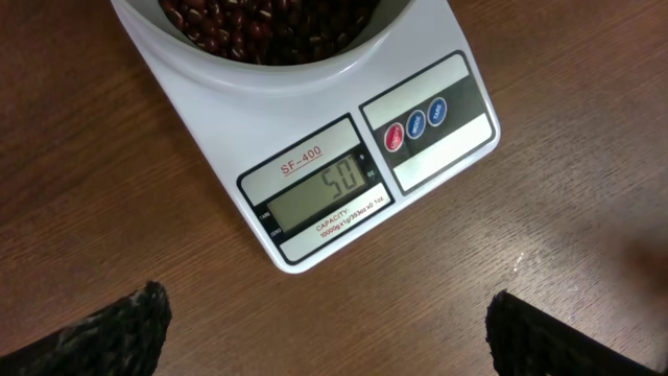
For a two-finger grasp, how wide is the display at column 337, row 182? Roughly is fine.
2 cm
